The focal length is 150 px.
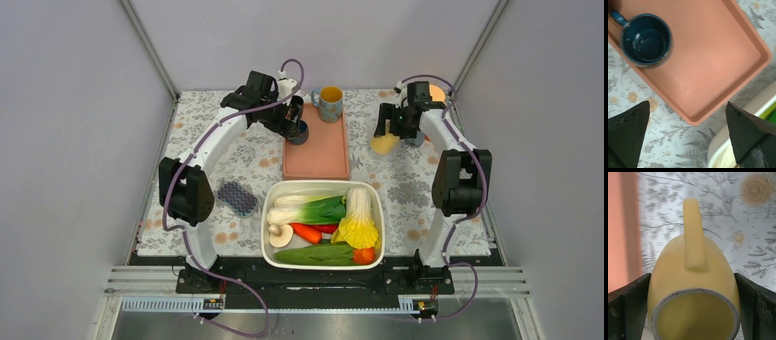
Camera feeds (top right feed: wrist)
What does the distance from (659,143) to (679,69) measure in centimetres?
16.8

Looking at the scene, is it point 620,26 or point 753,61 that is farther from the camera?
point 753,61

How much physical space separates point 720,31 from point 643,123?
253 mm

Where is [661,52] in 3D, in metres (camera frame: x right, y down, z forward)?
(-0.058, -0.060, 0.285)

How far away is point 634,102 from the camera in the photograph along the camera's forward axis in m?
0.308

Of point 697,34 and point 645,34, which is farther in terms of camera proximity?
point 697,34

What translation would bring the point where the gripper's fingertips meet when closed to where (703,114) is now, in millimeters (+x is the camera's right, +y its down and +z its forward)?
(28, 41, 159)

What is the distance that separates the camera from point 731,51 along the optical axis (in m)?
0.321

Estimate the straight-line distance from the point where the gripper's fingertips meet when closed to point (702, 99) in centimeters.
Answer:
17.2

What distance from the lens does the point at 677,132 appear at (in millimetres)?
331

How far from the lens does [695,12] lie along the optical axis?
0.299 meters

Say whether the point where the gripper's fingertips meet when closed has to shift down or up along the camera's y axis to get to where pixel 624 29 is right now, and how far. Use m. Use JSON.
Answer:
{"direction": "up", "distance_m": 0.101}

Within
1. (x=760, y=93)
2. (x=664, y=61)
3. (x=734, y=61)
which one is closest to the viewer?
(x=664, y=61)

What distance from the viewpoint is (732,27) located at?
316 mm

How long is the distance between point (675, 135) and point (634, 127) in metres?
0.240

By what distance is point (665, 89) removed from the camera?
0.987ft

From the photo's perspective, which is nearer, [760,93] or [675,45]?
[675,45]

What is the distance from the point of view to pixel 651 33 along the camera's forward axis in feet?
0.923

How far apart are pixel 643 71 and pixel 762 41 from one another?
0.244 m

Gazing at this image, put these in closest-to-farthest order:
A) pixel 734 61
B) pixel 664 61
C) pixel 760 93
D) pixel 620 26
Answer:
pixel 664 61 < pixel 620 26 < pixel 734 61 < pixel 760 93

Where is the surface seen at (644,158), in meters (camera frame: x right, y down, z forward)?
(-0.104, 0.162, 0.323)

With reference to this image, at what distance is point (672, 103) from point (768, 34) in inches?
10.62

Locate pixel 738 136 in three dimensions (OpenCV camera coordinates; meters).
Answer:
(0.034, 0.039, 0.111)

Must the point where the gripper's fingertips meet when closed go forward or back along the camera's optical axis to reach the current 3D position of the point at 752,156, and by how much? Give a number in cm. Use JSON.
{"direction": "back", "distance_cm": 6.3}

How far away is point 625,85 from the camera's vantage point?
0.988 feet

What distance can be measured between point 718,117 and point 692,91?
0.303 feet

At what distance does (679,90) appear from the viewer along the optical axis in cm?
30.7
